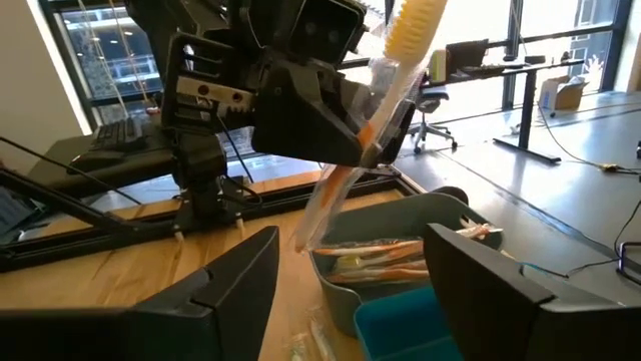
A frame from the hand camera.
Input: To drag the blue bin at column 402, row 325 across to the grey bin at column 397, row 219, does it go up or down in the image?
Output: up
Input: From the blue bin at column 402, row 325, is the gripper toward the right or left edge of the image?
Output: left
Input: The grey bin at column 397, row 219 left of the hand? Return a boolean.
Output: false
